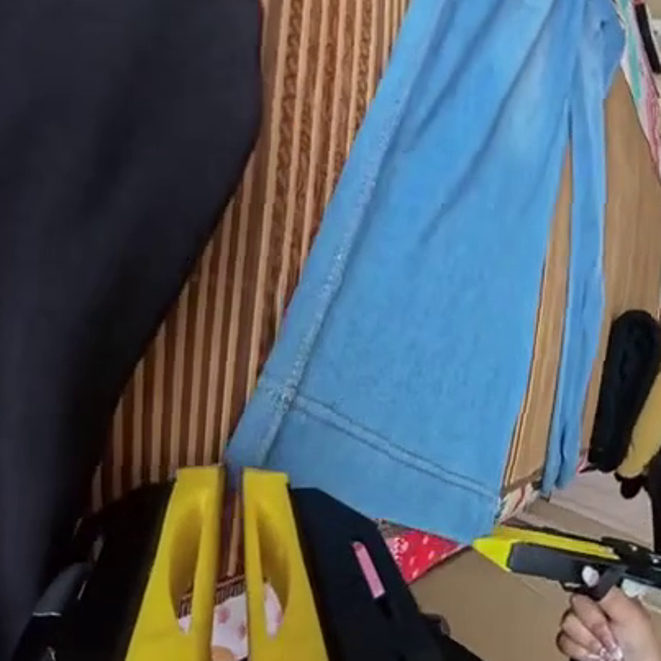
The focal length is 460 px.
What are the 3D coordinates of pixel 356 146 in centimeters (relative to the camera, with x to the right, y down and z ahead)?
(1.6, -9.5, 23.7)

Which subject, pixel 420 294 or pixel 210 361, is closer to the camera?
pixel 210 361

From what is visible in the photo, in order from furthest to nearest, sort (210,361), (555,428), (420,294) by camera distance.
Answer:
(555,428), (420,294), (210,361)

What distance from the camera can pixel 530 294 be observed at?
406 mm

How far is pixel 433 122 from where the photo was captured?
28.2 centimetres

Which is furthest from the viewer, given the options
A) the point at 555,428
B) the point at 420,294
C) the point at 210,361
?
the point at 555,428

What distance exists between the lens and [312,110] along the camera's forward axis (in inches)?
8.50

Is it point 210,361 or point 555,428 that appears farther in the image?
point 555,428

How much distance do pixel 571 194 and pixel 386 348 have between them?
0.398 meters

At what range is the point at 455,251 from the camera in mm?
306

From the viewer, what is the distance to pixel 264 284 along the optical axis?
0.200 m

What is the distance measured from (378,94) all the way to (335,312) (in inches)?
4.94

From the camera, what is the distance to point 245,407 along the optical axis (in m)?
0.194

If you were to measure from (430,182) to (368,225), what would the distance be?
6.7 cm

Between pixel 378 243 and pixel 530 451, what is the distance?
1.204 feet

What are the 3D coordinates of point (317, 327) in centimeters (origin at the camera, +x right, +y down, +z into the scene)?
(-0.6, -0.2, 21.7)

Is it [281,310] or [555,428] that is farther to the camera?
[555,428]

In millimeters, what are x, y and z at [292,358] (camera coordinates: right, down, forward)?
(-17, 12, 209)

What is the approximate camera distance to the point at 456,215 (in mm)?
306

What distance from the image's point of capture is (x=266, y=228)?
198 mm

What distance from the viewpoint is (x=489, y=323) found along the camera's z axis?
13.74 inches

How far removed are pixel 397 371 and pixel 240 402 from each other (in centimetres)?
10.9
